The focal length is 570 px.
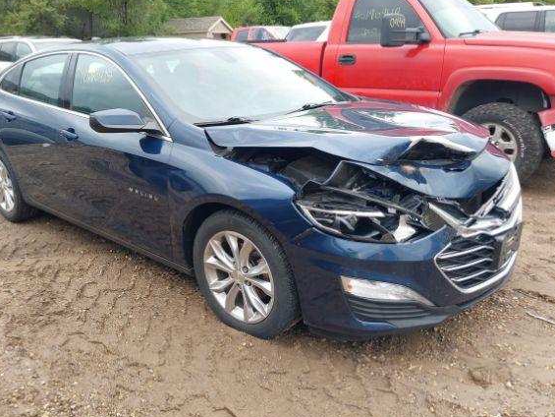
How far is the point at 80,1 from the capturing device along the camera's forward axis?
27.1 meters

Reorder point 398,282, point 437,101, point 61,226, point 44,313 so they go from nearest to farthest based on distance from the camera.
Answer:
point 398,282 < point 44,313 < point 61,226 < point 437,101

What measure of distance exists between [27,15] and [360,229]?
84.1ft

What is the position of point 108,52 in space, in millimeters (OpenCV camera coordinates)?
(-1214, -1118, 4094)

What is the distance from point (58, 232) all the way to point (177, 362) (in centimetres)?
244

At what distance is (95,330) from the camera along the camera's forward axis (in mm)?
3460

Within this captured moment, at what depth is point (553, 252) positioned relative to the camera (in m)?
4.46

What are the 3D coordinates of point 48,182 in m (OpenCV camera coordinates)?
(-1.83, -0.21, 4.54)

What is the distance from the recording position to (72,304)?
3779mm

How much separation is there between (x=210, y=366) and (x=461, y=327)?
4.84 ft

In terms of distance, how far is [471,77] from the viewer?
19.3 ft

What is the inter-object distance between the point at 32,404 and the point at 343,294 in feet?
5.37

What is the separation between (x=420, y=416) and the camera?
269 cm

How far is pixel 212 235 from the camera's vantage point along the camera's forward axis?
3.33m

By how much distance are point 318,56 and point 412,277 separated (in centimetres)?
473

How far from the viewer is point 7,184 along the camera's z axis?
519 cm

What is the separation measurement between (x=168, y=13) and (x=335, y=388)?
33195 mm

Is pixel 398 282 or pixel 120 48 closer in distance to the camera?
pixel 398 282

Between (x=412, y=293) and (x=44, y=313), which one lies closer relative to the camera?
(x=412, y=293)

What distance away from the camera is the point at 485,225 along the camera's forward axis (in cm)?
303

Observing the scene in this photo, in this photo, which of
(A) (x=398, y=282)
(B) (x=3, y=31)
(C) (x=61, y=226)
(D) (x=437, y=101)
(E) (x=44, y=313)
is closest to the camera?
(A) (x=398, y=282)

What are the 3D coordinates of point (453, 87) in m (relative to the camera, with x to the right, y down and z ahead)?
(1.83, -1.26, 6.02)

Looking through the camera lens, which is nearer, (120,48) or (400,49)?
(120,48)
